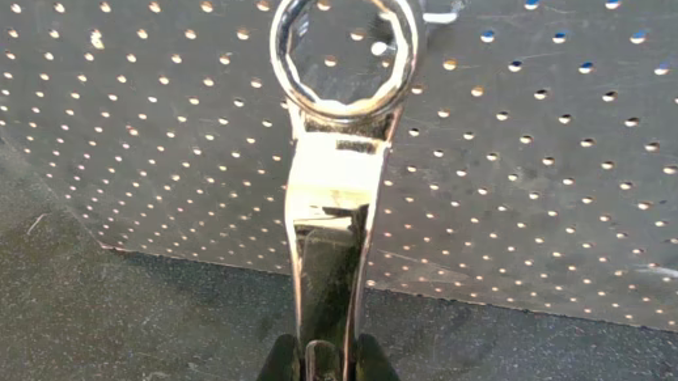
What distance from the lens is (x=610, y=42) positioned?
0.542 ft

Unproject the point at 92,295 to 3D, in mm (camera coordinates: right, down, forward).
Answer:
(-224, 95, 369)

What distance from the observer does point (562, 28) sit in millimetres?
164

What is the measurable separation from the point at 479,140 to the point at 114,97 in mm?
201

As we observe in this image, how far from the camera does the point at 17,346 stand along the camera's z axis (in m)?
0.346

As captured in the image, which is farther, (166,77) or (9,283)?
(9,283)

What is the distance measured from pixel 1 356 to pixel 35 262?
0.297 feet

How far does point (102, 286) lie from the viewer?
0.373 m

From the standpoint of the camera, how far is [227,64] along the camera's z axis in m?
0.205

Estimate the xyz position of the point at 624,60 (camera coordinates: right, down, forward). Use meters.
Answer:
(0.109, -0.049, 0.169)

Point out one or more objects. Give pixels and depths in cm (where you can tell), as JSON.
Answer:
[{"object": "shiny chrome wrench", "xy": [333, 219]}, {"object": "small wire hook", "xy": [437, 20]}, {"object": "pegboard", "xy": [560, 166], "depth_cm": 21.4}]

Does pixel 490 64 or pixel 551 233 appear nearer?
pixel 490 64

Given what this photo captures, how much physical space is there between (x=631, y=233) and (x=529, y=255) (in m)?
0.055

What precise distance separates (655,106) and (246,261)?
0.289m

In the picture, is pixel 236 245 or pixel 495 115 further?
pixel 236 245

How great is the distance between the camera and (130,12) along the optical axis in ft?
0.630

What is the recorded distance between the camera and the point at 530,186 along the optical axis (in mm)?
227

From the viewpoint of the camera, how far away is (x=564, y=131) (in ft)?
0.649
